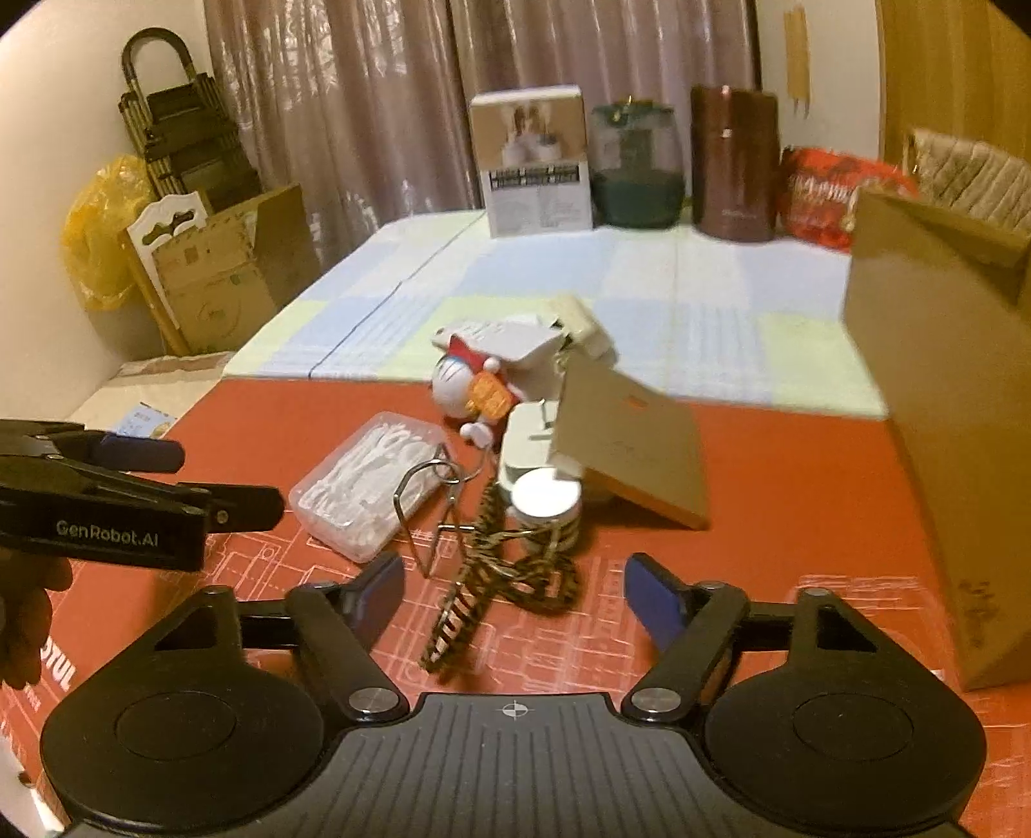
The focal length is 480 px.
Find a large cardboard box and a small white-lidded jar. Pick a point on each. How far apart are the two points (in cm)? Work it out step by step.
Large cardboard box: pixel (227, 274), depth: about 99.6 cm
Small white-lidded jar: pixel (546, 501), depth: about 21.3 cm
Gap across the image: about 85.7 cm
Depth gap = 99.6 - 21.3 = 78.3 cm
Straight-line distance = sqrt(gap across the image^2 + depth gap^2) = sqrt(85.7^2 + 78.3^2) = 116.1 cm
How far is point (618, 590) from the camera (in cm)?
21.0
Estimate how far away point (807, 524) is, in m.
0.217
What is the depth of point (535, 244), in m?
0.543
